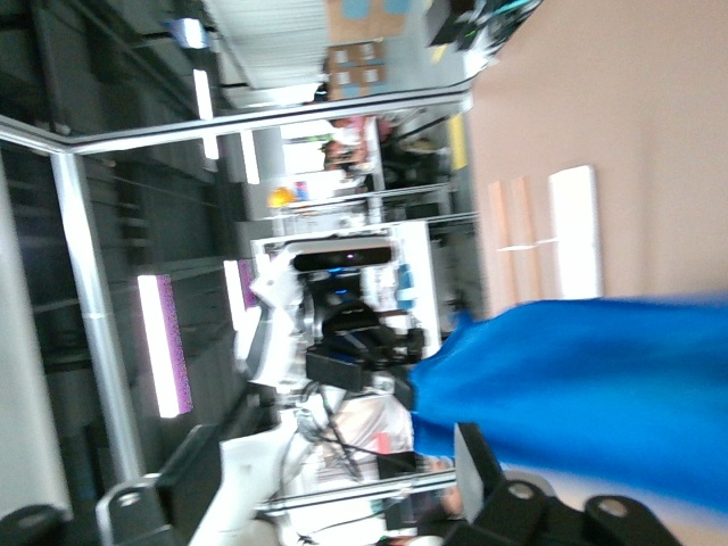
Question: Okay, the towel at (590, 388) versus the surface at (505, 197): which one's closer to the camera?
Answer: towel at (590, 388)

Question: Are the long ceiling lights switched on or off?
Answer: Switched on

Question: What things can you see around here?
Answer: There's a blue cloth, a robot arm, black gripper jaws, a metal frame, cardboard boxes, bright lights and a tan surface with a white object on it.

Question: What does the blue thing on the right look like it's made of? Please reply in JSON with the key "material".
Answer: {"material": "fabric"}

